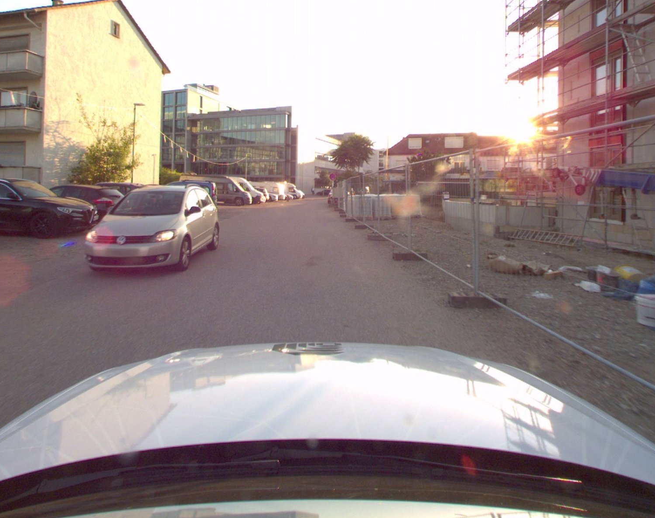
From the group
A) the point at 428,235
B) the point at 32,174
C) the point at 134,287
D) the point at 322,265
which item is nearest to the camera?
the point at 134,287

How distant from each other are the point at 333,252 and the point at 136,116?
73.3 feet

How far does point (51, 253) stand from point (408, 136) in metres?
53.4

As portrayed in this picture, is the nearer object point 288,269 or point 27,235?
point 288,269

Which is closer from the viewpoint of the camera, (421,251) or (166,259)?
(166,259)

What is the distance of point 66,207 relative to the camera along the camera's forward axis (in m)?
11.2

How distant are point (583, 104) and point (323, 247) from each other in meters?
9.16

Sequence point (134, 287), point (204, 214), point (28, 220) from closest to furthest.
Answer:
point (134, 287) → point (204, 214) → point (28, 220)

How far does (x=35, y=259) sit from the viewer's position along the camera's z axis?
28.7 ft

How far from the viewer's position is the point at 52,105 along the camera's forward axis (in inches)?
775

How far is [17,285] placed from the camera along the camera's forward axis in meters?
6.58

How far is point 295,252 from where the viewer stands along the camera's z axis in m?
9.85

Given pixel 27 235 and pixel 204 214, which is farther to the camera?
pixel 27 235

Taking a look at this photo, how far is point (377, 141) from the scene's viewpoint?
121ft

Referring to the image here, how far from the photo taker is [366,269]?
26.4ft

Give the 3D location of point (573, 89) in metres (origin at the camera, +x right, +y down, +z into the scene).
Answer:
(8.75, -5.96, 14.81)

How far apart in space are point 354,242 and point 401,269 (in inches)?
151

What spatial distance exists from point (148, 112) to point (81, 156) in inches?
266

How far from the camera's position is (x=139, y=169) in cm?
2695

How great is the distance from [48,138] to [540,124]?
2254cm

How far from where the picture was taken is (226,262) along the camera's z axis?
8.65 m

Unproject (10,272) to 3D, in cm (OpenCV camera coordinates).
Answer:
(-574, 23, 745)

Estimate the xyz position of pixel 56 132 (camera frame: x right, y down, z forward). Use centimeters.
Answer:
(-1401, -635, 2018)
